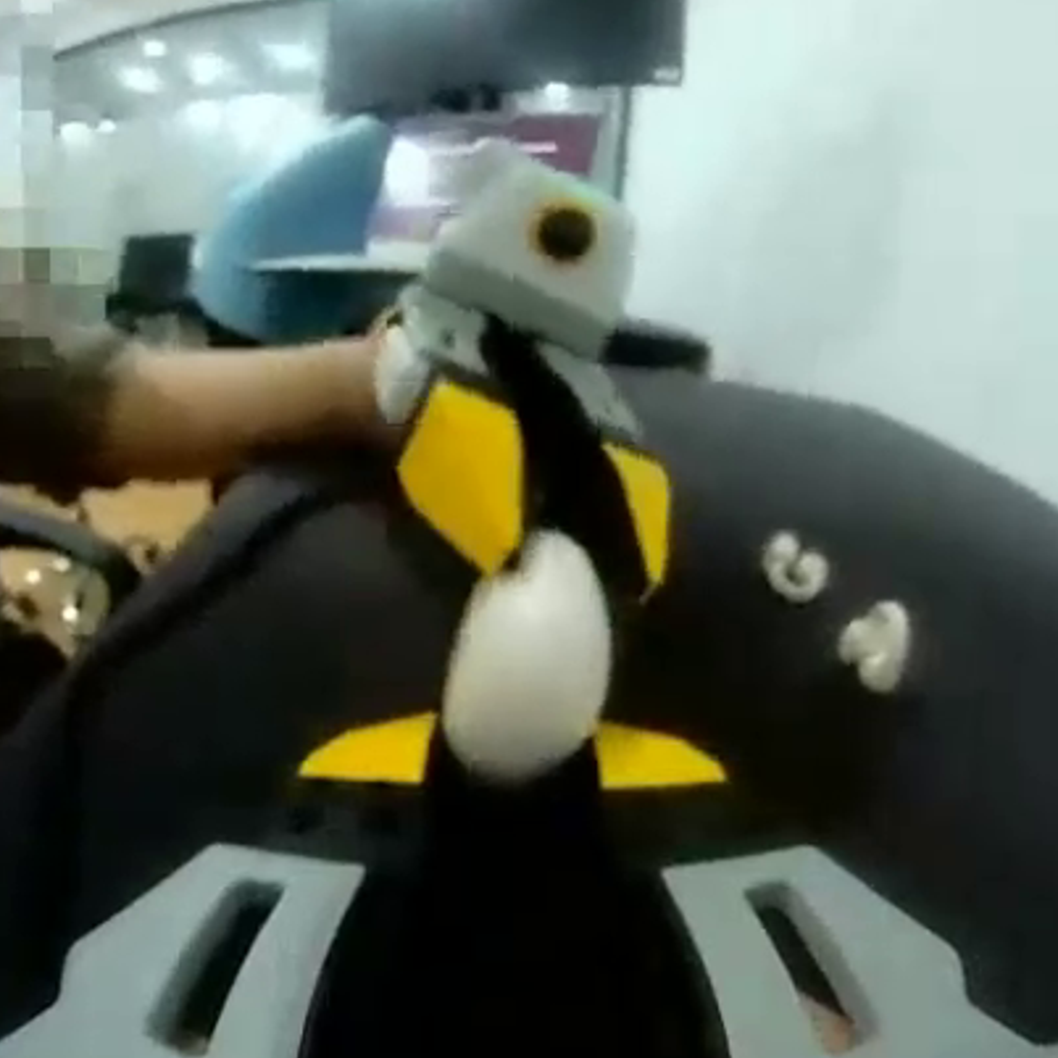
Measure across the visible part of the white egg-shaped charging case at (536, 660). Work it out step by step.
Physical size ≈ 3.0 cm
Edge pixels: (457, 638), (609, 681)
Size in pixels = sqrt((609 - 457)^2 + (681 - 638)^2) = 158 px
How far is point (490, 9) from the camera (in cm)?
59.9
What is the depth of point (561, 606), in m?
0.097
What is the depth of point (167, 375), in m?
0.273
